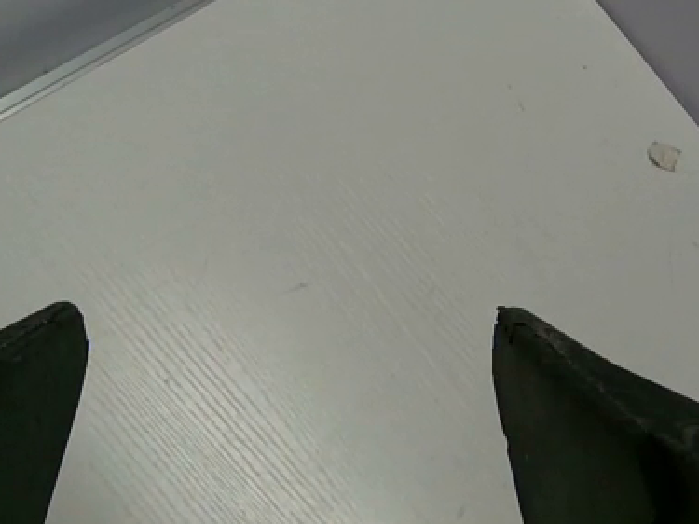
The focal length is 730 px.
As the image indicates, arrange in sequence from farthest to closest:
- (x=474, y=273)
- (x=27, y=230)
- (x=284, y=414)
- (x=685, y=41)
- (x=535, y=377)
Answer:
1. (x=685, y=41)
2. (x=474, y=273)
3. (x=284, y=414)
4. (x=27, y=230)
5. (x=535, y=377)

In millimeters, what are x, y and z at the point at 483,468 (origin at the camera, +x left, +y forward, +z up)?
(-77, 427, -118)

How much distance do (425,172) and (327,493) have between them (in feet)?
0.67

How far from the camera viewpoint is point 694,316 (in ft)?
1.71

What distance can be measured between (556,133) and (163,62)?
0.27m

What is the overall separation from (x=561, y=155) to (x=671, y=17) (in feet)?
0.48

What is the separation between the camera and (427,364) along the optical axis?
1.413 ft

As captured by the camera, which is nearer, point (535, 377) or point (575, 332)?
point (535, 377)

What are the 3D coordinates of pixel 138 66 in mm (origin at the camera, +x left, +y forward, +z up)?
(121, 411, 112)

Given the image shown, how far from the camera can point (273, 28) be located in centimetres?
45.1

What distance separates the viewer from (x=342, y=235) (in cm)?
43.2

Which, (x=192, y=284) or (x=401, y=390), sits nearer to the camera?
(x=192, y=284)

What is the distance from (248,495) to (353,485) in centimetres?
5.7

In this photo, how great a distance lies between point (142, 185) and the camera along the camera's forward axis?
0.39 metres

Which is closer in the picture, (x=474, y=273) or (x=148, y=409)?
(x=148, y=409)

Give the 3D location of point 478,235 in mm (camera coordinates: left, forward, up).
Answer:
(-81, 469, 17)

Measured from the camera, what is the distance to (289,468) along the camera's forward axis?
383 millimetres

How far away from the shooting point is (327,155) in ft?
1.45

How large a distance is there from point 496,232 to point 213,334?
197 millimetres

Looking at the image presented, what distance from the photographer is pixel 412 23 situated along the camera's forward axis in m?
0.49

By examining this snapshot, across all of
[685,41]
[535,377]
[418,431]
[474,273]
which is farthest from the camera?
[685,41]

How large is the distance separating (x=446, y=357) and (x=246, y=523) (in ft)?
0.49

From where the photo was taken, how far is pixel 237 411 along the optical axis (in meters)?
0.38
